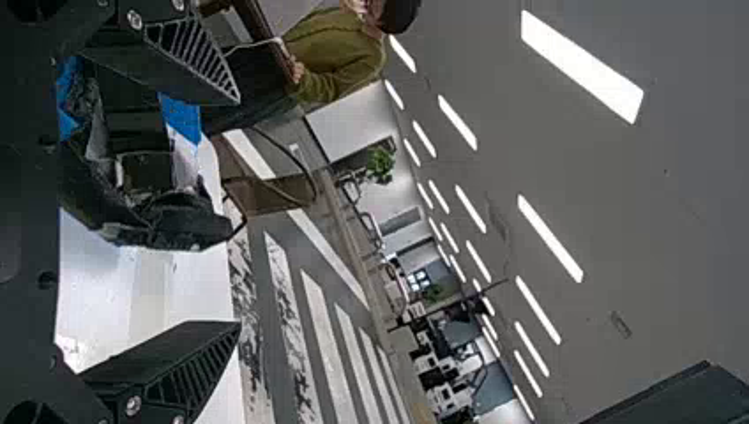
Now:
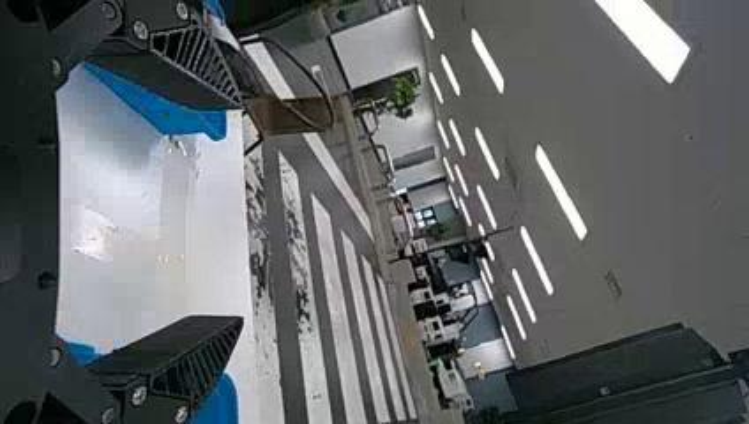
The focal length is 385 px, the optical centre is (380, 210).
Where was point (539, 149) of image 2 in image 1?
[521, 198]
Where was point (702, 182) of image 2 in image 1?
[684, 211]
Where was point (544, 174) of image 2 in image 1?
[530, 221]
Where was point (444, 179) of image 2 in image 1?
[432, 238]
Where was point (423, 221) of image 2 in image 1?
[416, 284]
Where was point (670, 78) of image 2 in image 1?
[631, 119]
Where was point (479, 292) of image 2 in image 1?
[485, 351]
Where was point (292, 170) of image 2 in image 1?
[280, 249]
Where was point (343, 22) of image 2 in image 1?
[317, 103]
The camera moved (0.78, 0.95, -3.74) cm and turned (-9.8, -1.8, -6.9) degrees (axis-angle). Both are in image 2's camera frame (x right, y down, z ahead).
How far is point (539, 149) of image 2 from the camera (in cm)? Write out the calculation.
In image 1: (521, 198)
Lens distortion: small
Corrected for the turn = (521, 198) rotated by (9.8, 1.8, 6.9) degrees = (542, 149)
Shift in x = 542 - 539 = 3 px, too small to triangulate
Estimated depth ≈ 474.7 cm
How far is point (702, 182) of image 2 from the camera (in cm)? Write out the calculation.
In image 1: (684, 211)
Lens distortion: small
Corrected for the turn = (684, 211) rotated by (9.8, 1.8, 6.9) degrees = (708, 183)
Shift in x = 708 - 702 = 6 px, too small to triangulate
Estimated depth ≈ 232.7 cm
